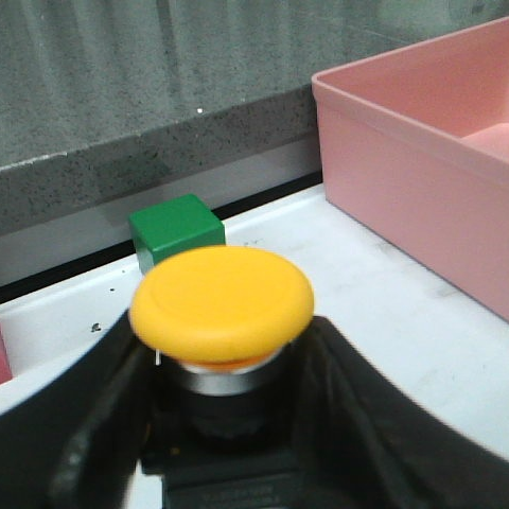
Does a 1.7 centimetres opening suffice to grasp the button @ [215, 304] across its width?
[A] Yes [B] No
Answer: [B] No
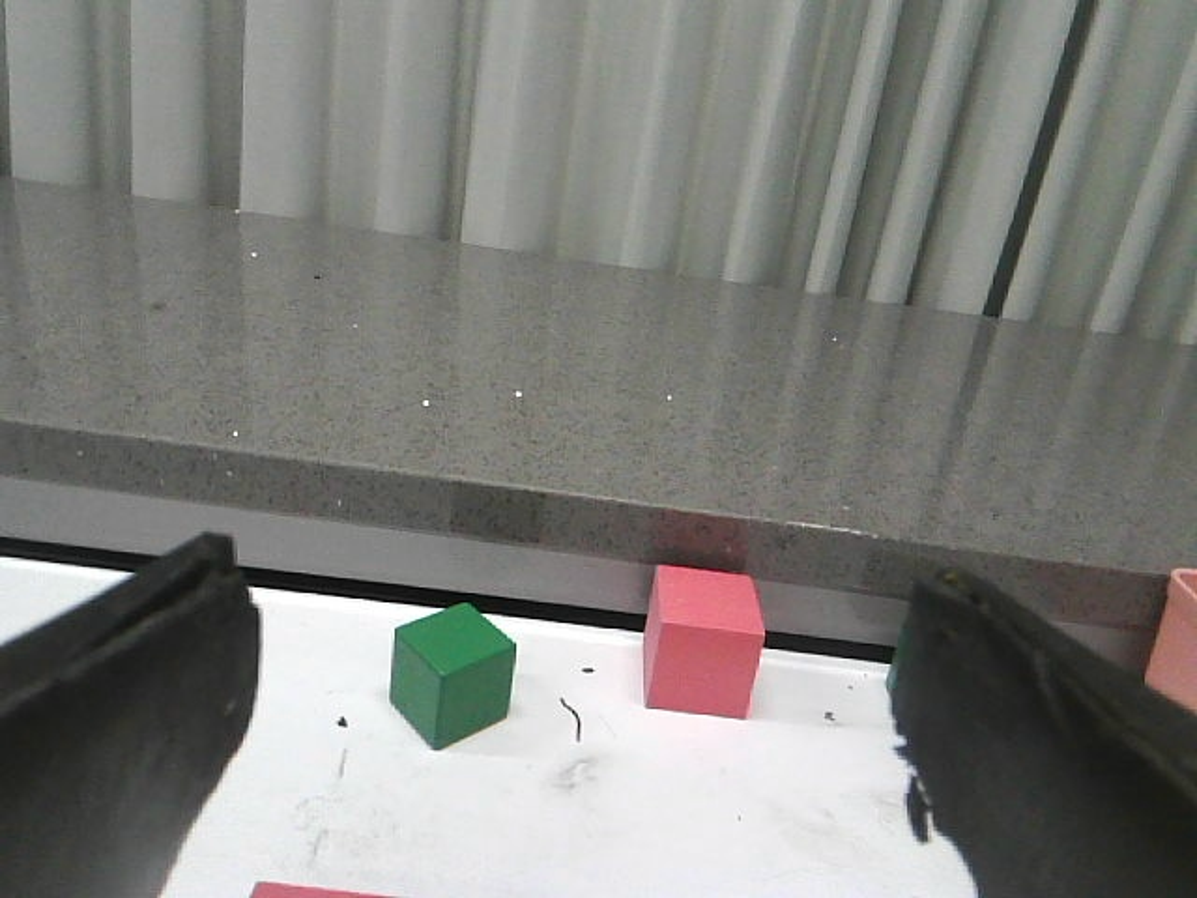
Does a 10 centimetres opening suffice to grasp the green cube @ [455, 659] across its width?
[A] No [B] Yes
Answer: [B] Yes
